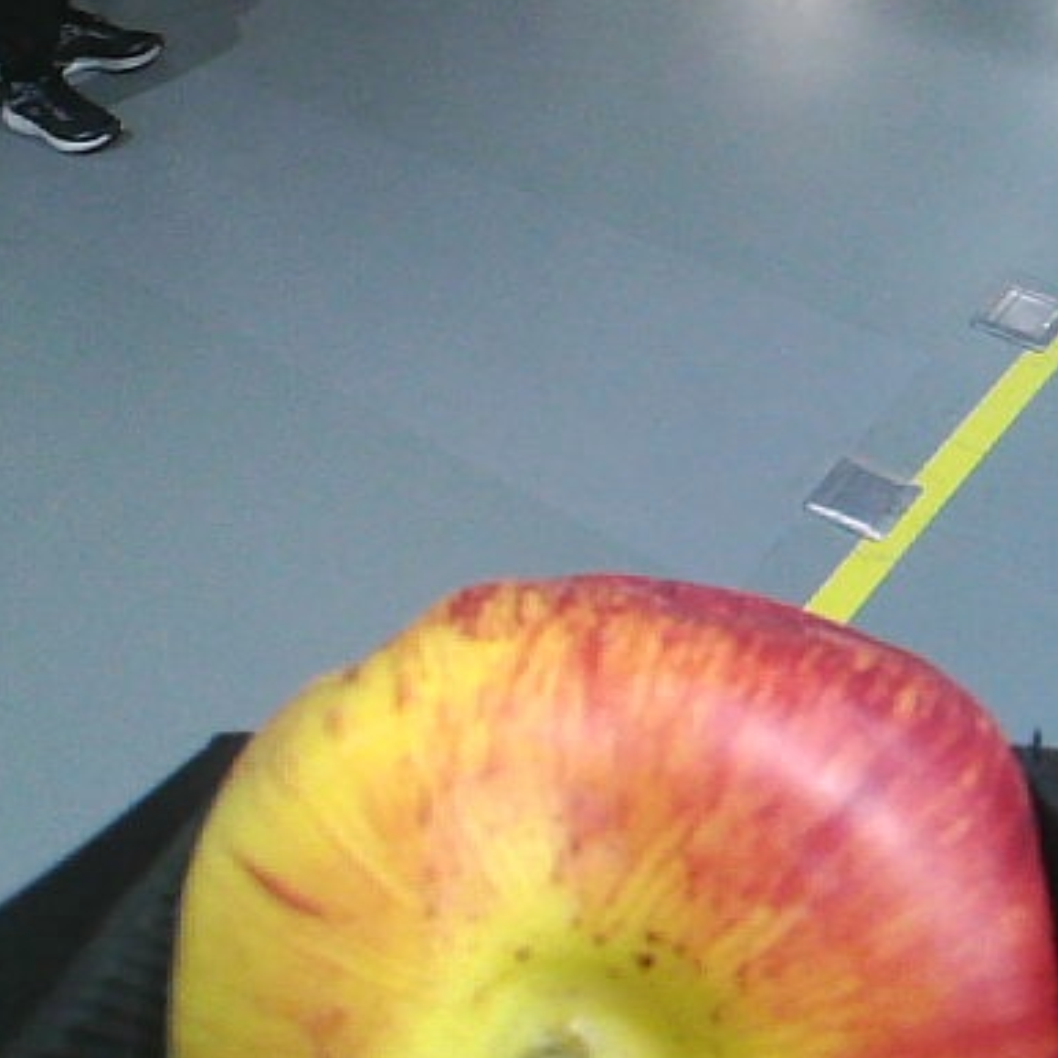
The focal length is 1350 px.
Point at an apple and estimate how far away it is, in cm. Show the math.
Position in the image: (634, 886)
Endpoints: (185, 888), (1045, 888)
Size in the image = 1045 − 185 = 860 px
Actual size ≈ 6.0 cm
Depth = focal length × actual size ÷ size in the image = 1350 × 6.0 ÷ 860 = 9.4 cm
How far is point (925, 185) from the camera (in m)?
2.217
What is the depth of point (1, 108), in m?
2.557
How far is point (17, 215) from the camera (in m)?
2.338
